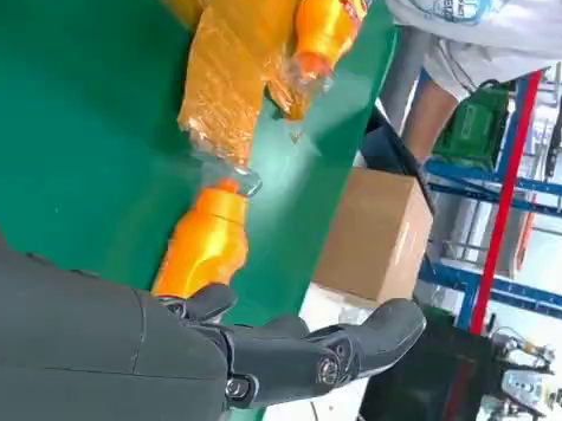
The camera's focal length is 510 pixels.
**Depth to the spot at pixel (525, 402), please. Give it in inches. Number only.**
158.4

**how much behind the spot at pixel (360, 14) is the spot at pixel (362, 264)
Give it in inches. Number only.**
8.4

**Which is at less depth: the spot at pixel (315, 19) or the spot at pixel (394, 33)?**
spot at pixel (315, 19)

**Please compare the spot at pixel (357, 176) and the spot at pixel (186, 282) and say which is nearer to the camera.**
spot at pixel (186, 282)

